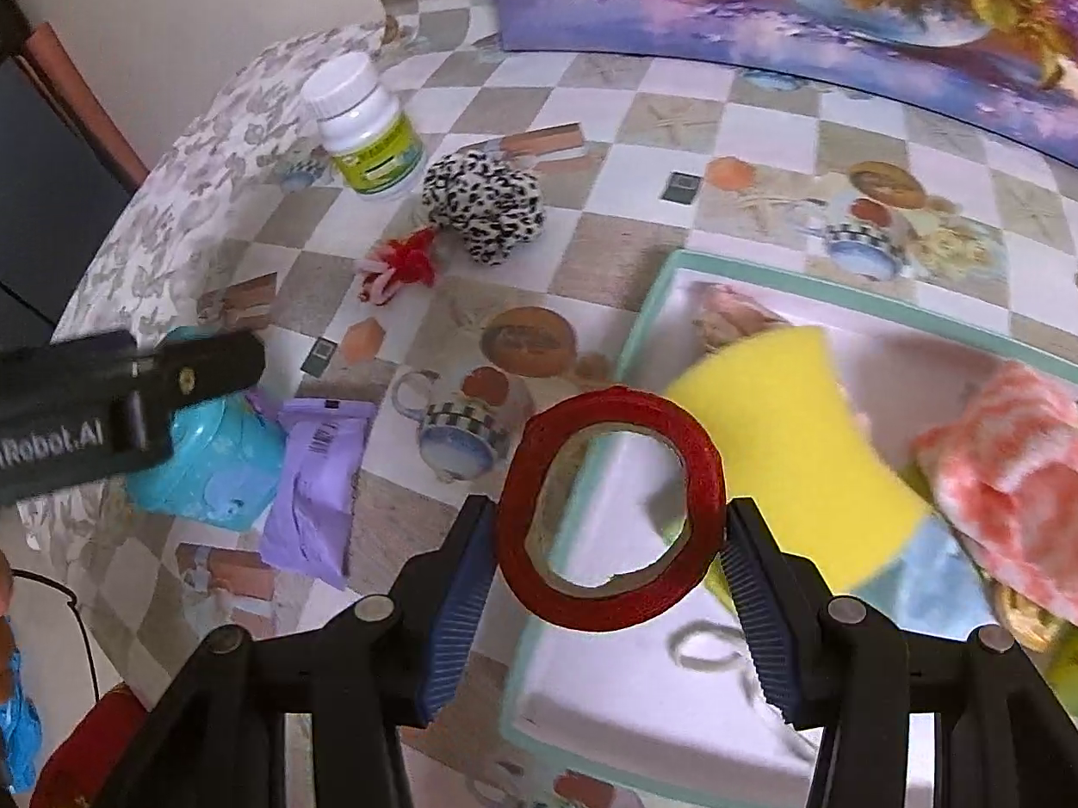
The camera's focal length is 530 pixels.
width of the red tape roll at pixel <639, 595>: 5.0 cm
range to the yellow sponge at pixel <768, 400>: 18.2 cm
